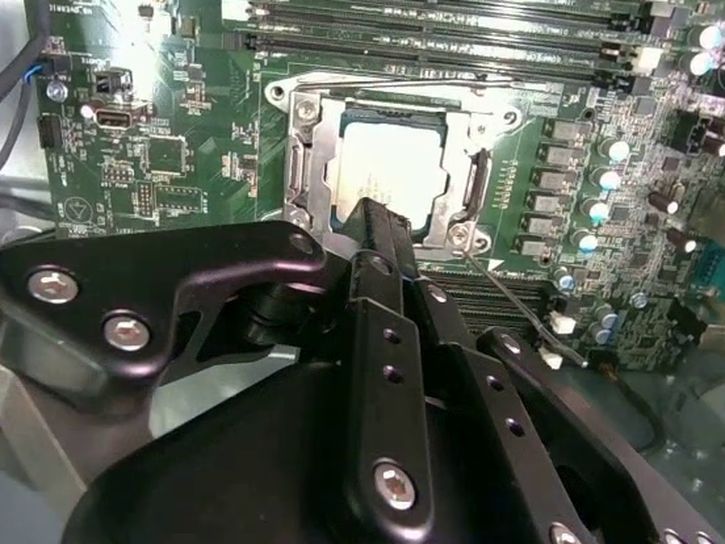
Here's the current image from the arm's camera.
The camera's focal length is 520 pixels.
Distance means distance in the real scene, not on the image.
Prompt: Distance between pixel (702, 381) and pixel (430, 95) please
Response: 193 millimetres

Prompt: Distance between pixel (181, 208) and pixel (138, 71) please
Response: 59 millimetres

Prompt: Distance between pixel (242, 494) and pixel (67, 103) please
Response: 203 millimetres

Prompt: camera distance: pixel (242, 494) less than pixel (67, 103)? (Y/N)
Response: Y

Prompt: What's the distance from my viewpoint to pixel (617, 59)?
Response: 195 millimetres

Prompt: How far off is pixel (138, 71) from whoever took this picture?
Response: 200 millimetres

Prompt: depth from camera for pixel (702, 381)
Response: 259 millimetres

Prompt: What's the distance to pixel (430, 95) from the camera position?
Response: 208 millimetres

